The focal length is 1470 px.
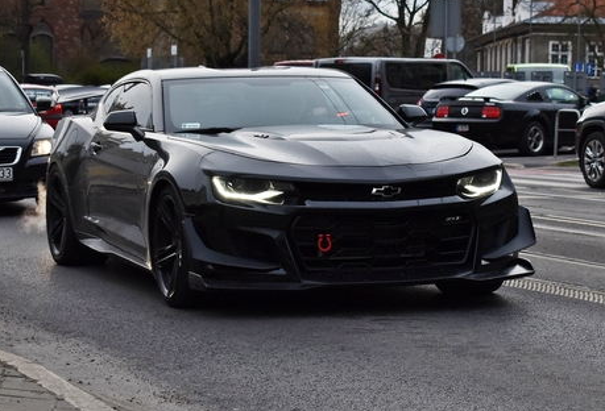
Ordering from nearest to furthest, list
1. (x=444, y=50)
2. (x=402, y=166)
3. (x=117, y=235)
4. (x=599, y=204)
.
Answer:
(x=402, y=166)
(x=117, y=235)
(x=599, y=204)
(x=444, y=50)

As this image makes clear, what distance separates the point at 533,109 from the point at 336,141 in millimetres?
20929

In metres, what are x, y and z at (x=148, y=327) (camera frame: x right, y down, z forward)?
(-0.82, 0.64, 7.76)

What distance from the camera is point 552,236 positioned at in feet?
40.8

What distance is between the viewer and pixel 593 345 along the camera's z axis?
700 cm

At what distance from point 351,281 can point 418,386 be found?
1.80m

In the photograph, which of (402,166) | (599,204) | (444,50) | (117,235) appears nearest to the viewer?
(402,166)

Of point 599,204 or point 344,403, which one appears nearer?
point 344,403

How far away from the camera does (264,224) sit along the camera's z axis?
25.3ft

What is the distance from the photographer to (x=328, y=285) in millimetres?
7797

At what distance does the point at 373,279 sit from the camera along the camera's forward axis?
7.86 m

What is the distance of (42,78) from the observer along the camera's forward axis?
2893 inches

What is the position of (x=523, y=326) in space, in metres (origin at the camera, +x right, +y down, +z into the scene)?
(1.15, 0.62, 7.59)

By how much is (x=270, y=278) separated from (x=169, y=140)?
1320mm

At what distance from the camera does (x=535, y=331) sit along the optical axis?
7424 millimetres

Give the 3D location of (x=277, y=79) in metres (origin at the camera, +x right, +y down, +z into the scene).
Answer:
(-0.16, -0.82, 9.51)

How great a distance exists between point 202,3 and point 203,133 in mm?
45944

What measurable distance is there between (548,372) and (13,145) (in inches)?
359

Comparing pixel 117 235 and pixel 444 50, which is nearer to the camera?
pixel 117 235

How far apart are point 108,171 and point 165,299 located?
1387 millimetres

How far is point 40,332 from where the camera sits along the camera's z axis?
7673 mm

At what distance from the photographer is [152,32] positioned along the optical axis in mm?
55447

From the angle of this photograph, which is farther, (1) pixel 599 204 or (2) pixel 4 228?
(1) pixel 599 204
